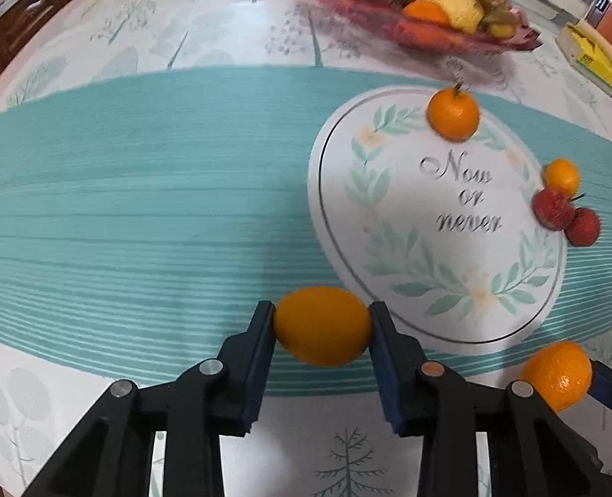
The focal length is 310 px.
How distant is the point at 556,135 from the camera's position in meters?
0.221

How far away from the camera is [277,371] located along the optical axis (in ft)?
0.456

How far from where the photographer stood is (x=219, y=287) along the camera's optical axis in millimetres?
151

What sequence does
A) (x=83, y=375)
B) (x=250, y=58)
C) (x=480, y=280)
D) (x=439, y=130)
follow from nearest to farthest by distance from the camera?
(x=83, y=375) < (x=480, y=280) < (x=439, y=130) < (x=250, y=58)

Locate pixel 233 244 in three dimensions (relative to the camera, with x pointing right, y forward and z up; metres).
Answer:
(-0.038, 0.160, 0.002)

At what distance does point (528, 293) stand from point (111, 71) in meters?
0.385

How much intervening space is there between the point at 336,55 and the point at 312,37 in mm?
35

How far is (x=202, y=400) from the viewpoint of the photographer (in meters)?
0.068

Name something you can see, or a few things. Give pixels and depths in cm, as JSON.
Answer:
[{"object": "smooth oval orange fruit", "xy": [322, 325], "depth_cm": 10.3}, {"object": "printed circle", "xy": [438, 215], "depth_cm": 17.5}]

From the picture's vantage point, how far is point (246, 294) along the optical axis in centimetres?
15.1

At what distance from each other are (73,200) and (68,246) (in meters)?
0.033

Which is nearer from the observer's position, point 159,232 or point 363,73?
point 159,232

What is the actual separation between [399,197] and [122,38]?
329 mm

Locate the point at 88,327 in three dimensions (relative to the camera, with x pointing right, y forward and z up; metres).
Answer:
(-0.122, 0.136, -0.046)

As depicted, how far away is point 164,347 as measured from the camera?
13.8 centimetres

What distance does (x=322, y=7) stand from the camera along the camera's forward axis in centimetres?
26.1

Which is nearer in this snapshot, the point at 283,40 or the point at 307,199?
the point at 307,199

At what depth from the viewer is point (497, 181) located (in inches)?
7.45
